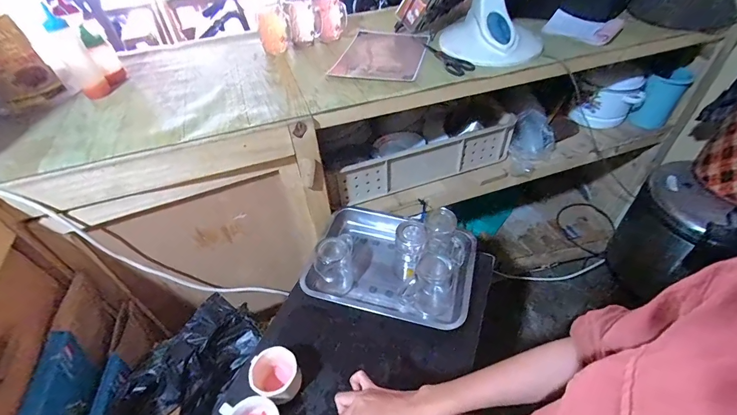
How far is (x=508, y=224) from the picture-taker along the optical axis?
5.267ft

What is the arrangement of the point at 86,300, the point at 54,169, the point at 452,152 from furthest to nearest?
the point at 452,152
the point at 86,300
the point at 54,169

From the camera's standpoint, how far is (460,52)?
936 millimetres

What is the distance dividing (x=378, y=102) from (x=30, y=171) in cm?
67.6

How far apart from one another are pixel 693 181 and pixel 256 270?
127.3 cm

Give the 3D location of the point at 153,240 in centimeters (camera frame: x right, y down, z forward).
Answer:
(-49.4, 7.5, 80.9)

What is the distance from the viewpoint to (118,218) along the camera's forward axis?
0.739 metres

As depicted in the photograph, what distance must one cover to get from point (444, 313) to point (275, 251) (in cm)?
49.6

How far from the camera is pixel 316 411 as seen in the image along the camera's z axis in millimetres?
597

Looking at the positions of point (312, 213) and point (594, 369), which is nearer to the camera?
point (594, 369)

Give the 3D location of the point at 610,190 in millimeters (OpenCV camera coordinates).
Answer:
(1066, -77, 1547)

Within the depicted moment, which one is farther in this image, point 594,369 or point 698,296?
point 594,369

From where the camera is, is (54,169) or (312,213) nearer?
(54,169)

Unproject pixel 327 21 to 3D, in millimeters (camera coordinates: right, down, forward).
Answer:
(-115, -519, 984)

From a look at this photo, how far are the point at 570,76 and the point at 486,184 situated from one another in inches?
13.96

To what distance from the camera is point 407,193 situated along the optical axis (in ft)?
3.293

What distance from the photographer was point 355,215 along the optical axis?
880 mm

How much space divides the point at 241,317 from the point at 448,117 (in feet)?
2.603

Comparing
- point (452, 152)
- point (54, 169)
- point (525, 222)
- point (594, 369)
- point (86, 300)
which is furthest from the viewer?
point (525, 222)

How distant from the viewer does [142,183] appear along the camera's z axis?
70.4 centimetres

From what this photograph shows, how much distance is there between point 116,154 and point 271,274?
0.499 m

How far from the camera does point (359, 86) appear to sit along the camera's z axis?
0.794 m

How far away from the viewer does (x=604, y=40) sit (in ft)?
3.110
